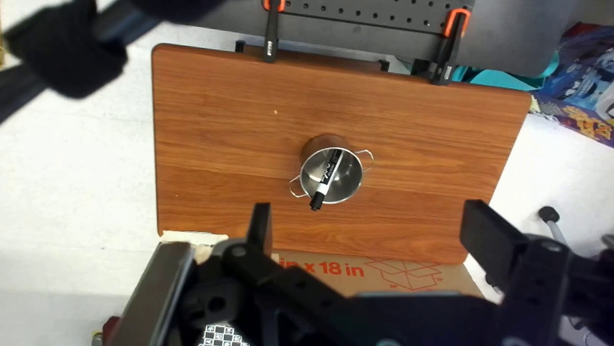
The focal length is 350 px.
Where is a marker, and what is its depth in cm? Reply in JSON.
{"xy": [333, 164], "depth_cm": 57.1}
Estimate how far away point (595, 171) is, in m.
1.368
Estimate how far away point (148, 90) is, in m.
1.241
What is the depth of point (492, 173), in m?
0.616
